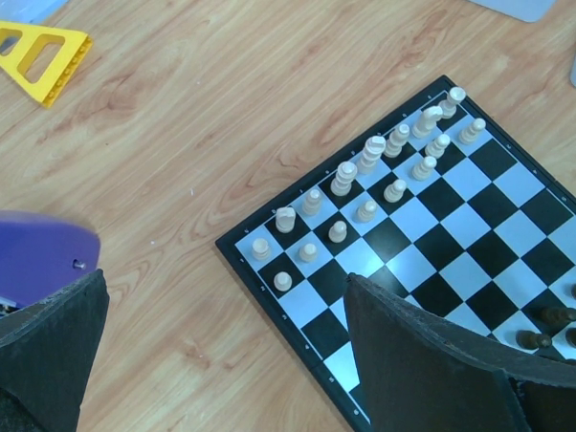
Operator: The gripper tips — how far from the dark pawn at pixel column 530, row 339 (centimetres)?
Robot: 31.1 cm
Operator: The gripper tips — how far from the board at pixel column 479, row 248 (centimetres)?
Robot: 30.6 cm
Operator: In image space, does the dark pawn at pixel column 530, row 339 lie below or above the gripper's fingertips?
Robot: below
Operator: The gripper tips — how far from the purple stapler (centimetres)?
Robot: 21.9 cm
